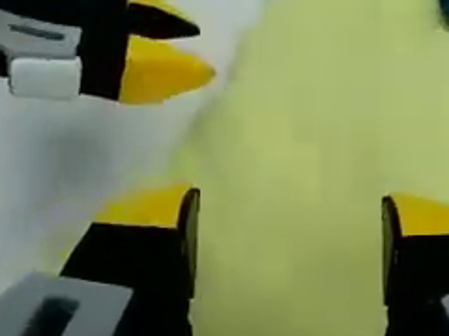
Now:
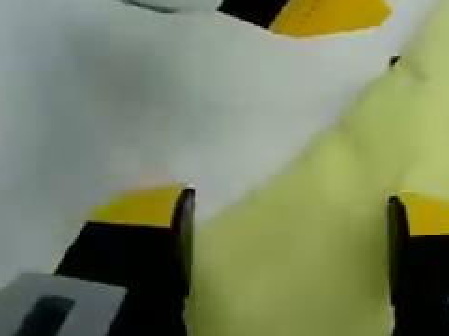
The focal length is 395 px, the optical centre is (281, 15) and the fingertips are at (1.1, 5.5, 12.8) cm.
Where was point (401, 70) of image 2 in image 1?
[221, 92]
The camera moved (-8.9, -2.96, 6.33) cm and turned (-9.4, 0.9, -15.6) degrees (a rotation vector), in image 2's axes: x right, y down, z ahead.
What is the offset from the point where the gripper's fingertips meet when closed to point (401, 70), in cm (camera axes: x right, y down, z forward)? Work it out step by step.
In image 1: (221, 92)
Lens distortion: small
Without the rotation = (221, 92) rotated by (9.4, -0.9, 15.6) degrees = (206, 8)
Shift in x = 206 - 401 = -195 px
Pixels from centre = 206 - 281 = -75 px
Depth = (focal length * move right - pixels from centre * move ahead) / shift = (395 * (-8.9) - (-75) * 6.33) / (-195) = (-3515.5 - (-474.75)) / (-195) = -3040.75 / (-195) = 15.6 cm
Right of the camera: about 4.9 cm
Down from the camera: about 2.2 cm
From the fingertips = (right, down, depth) - fingertips = (4.9, 2.2, 15.6) - (1.1, 5.5, 12.8) = (3.8, -3.3, 2.8) cm
If I closed now, would that point be between the fingertips? no
